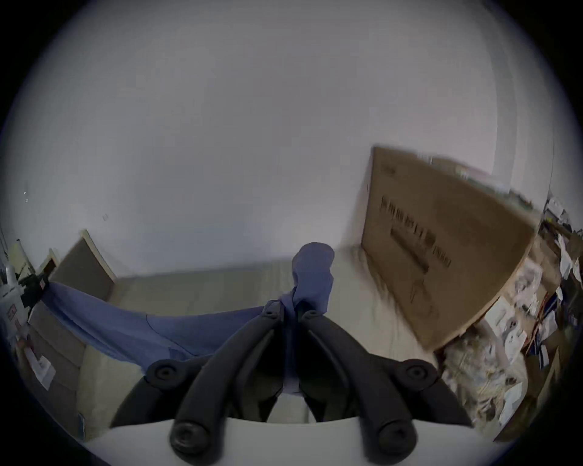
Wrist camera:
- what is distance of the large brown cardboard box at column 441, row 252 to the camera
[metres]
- Approx. 0.330 m
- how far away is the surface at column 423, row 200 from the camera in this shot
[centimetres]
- Approx. 38.0 cm
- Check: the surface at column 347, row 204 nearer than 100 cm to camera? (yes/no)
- Yes
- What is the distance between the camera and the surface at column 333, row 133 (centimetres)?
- Approx. 52.6 cm
